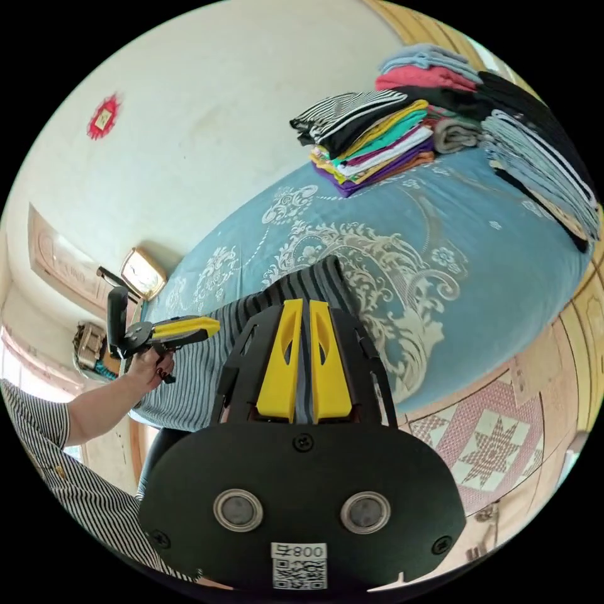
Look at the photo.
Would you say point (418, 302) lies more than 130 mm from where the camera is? yes
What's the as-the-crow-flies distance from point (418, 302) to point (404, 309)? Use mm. That's roughly 29 mm.
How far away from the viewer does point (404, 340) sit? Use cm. It's 26.5 cm away.
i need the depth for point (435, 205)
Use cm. Depth: 33.4 cm.
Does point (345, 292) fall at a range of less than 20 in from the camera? yes
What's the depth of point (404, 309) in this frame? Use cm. Close to 28.6 cm.
